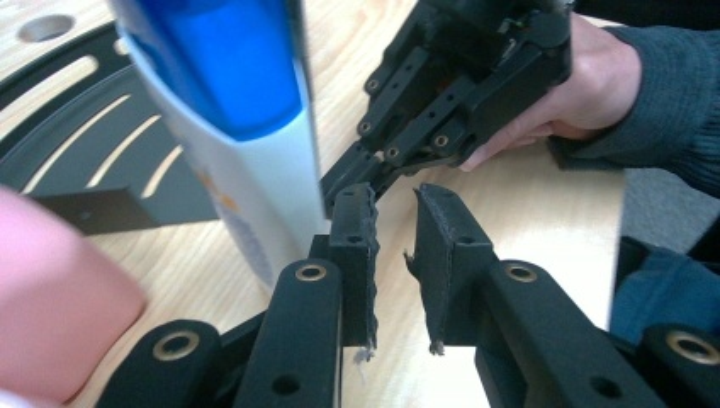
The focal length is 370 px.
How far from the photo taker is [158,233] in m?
0.222

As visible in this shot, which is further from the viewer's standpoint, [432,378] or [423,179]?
[423,179]

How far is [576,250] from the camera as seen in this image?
0.213 metres

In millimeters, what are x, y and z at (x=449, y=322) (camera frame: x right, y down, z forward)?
(19, 25, 78)

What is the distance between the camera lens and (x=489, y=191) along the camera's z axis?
0.782 feet

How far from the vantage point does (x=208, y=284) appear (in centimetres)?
20.3

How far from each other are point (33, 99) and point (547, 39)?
343mm

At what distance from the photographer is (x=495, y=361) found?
6.9cm

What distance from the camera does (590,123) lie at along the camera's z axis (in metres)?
0.197

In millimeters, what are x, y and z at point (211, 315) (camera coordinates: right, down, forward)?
(-78, 58, 193)

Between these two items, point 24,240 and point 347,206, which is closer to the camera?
point 347,206

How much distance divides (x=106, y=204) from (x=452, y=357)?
20.1cm

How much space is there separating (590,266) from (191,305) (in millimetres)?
222

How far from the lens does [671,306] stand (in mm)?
251

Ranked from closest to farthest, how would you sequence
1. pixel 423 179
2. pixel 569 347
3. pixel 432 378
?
pixel 569 347, pixel 432 378, pixel 423 179

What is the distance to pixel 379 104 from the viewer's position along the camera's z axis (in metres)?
0.177

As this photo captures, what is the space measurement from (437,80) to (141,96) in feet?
0.798
